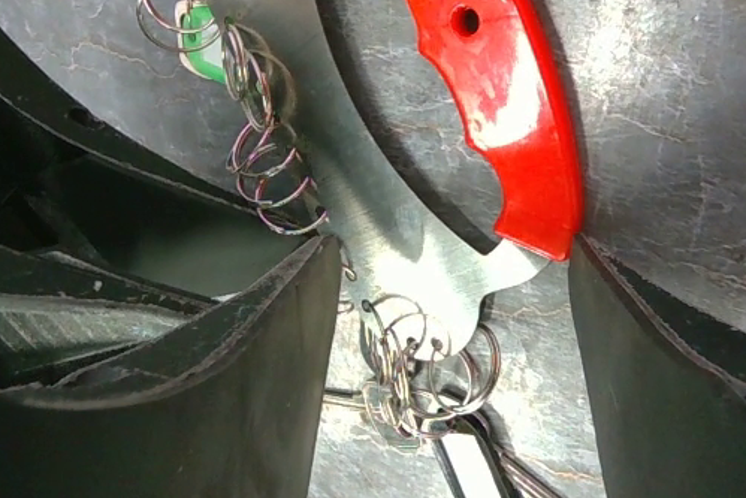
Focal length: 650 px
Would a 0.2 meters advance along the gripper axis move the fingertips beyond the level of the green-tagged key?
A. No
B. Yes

B

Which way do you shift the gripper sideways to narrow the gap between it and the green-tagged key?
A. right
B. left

B

